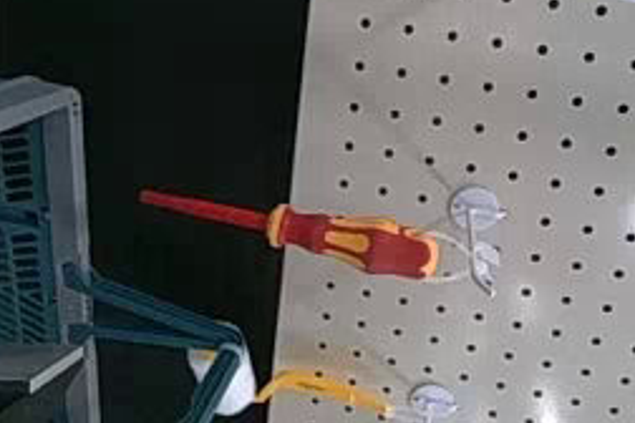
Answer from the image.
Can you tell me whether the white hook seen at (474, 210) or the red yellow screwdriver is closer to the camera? Closer: the red yellow screwdriver
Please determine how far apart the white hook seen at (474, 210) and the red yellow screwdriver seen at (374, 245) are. It's about 10.6 centimeters.
